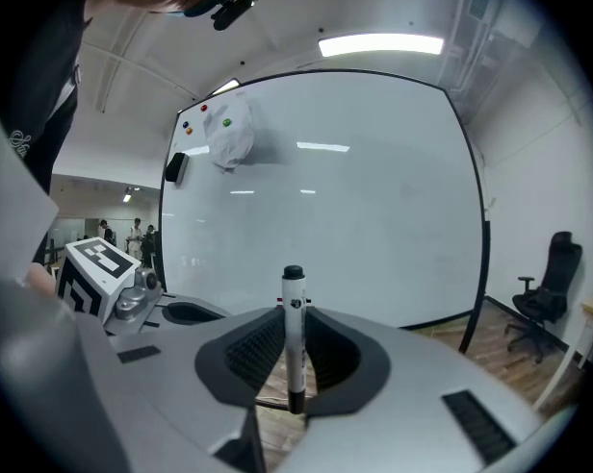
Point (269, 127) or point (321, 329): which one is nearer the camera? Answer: Out of point (269, 127) and point (321, 329), closest to the camera is point (321, 329).
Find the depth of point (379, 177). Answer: Point (379, 177) is at a depth of 34.7 cm.
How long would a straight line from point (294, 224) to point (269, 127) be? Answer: The straight-line distance between point (294, 224) and point (269, 127) is 32.2 cm.
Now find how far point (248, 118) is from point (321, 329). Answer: The Euclidean distance from point (321, 329) to point (248, 118) measures 51.7 cm.
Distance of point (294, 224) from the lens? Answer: Point (294, 224) appears at a camera distance of 38.0 cm.
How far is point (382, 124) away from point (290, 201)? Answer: The actual distance between point (382, 124) and point (290, 201) is close to 37.5 cm.
